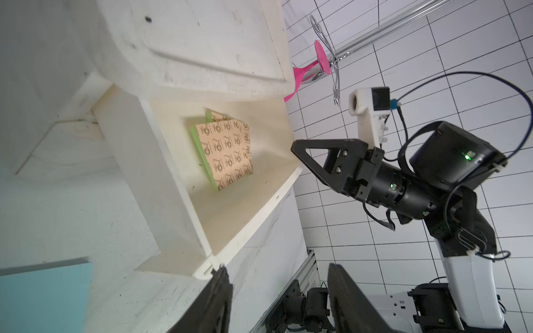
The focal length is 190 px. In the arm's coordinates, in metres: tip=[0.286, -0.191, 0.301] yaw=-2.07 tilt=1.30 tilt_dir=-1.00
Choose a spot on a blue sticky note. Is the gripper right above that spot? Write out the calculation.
Blue sticky note: at (56, 296)
Spot straight below the gripper: (189, 275)
Offset right in the picture ≈ -0.004 m
Offset up in the picture ≈ -0.014 m
Picture right, in the arm's axes = (cos(yaw), sin(yaw)) = (cos(-2.07), sin(-2.07)) = (-0.479, -0.878)
Picture up, in the arm's axes = (-sin(yaw), cos(yaw)) = (0.878, -0.479)
Move = offset right × picture right + offset up × picture up = -0.004 × (-0.479, -0.878) + (-0.014) × (0.878, -0.479) = (-0.010, 0.010) m
Target = tip + move = (0.286, -0.191) + (-0.010, 0.010) = (0.276, -0.181) m
Distance to move = √((-0.010)² + 0.010²) = 0.014 m
Lined up (within 0.02 m)? 0.014 < 0.02, so yes
